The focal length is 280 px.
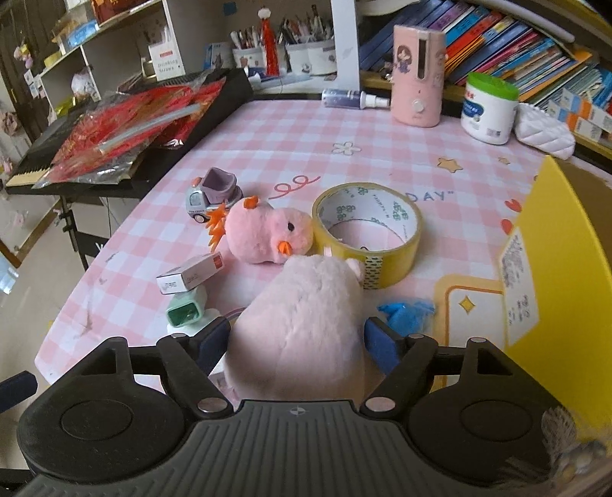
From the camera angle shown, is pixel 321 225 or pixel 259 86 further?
pixel 259 86

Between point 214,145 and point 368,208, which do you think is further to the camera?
point 214,145

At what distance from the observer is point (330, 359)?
113 millimetres

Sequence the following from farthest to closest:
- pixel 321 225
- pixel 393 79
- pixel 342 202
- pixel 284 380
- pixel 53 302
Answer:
pixel 53 302 → pixel 393 79 → pixel 342 202 → pixel 321 225 → pixel 284 380

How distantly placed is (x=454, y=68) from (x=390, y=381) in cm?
59.2

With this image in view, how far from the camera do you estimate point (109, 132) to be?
433 mm

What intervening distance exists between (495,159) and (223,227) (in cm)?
38.4

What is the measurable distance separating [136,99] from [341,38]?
44.5cm

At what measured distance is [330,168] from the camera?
336mm

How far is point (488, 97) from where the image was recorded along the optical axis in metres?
0.303

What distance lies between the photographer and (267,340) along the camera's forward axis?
0.117 m

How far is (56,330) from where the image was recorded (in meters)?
0.225

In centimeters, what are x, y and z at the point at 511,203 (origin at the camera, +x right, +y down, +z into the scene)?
(26.2, -6.2, 26.9)

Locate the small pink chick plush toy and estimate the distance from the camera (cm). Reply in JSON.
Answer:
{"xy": [268, 237], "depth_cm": 22.5}

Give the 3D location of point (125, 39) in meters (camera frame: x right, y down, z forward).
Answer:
(-0.603, -0.764, 0.661)

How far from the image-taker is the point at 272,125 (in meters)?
0.440

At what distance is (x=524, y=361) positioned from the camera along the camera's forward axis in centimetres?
13.6

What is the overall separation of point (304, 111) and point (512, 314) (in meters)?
0.442

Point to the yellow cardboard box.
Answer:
(555, 245)

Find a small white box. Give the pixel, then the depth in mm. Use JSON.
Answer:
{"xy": [190, 273], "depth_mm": 202}
